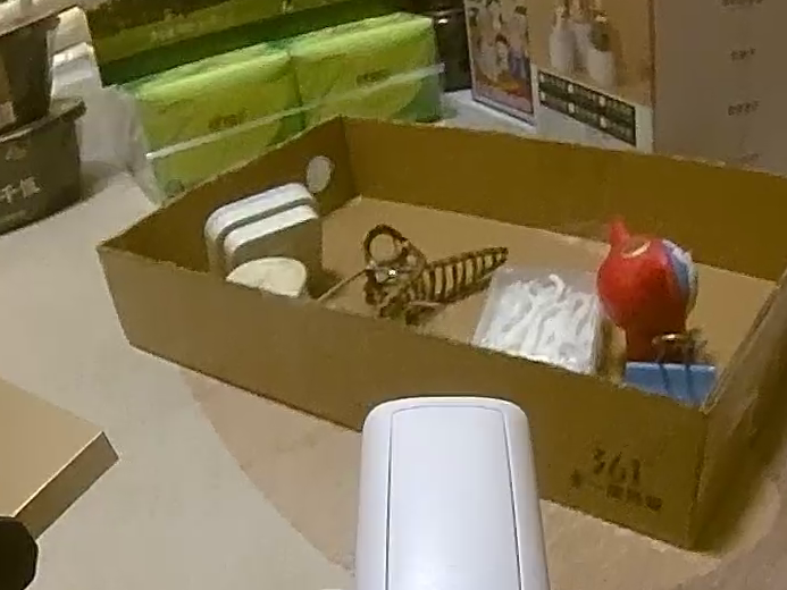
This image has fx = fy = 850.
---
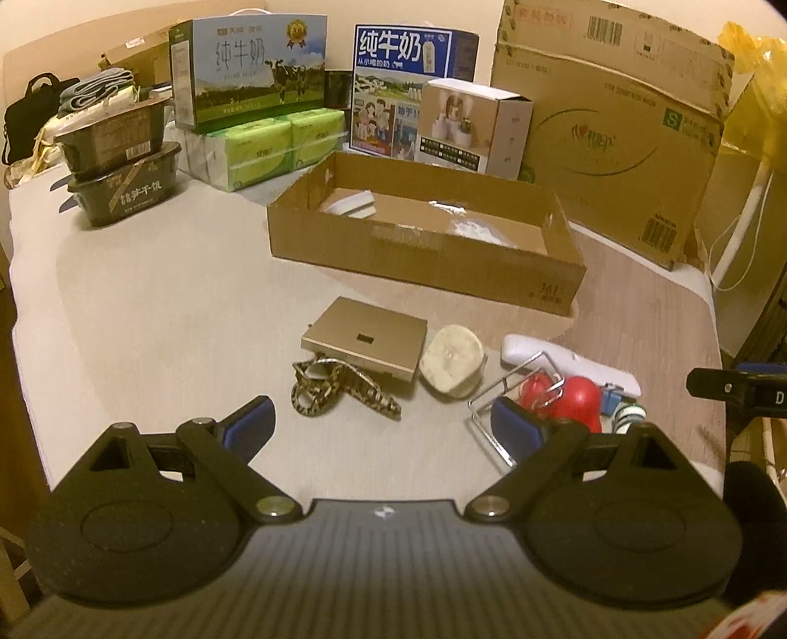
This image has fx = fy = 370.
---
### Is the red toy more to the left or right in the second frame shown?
right

